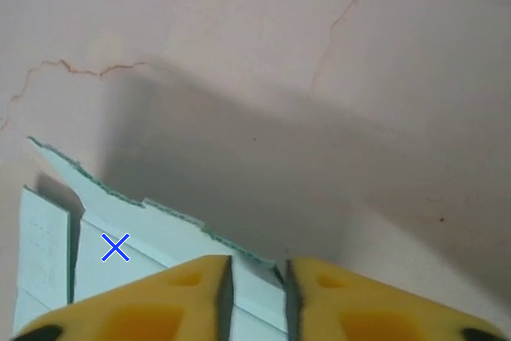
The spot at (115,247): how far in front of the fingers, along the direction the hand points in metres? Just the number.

0.053

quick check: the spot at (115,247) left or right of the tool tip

left

